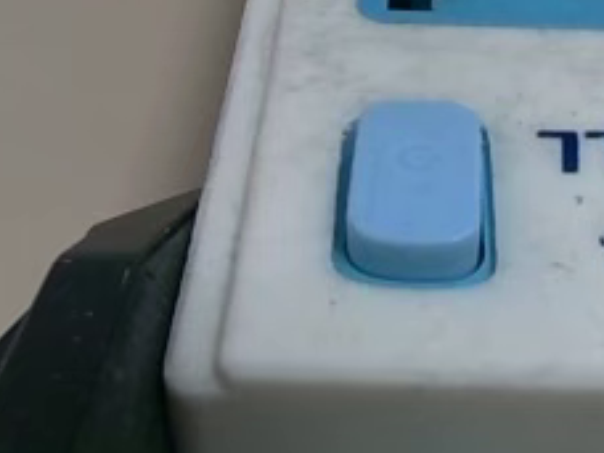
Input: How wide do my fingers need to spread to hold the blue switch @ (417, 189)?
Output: 12 mm
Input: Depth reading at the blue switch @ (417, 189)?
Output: 83 mm
